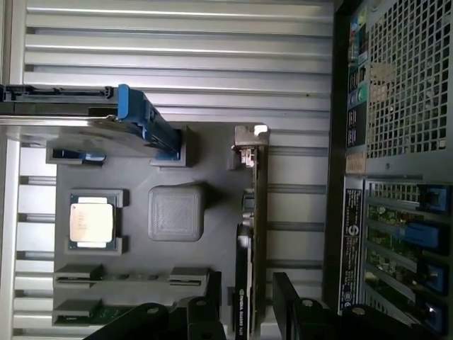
Tell me how wide the grey block is.
(1) 2.9 centimetres
(2) 1.3 centimetres
(3) 6.2 centimetres
(4) 0.6 centimetres
1
What's the distance from my viewpoint to the gpu?
(1) 10.4 centimetres
(2) 21.5 centimetres
2
How much distance lies between the grey block located at (175, 213) and the square silver CPU chip located at (90, 222), point to point?
(1) 16.8 centimetres
(2) 36.4 centimetres
1
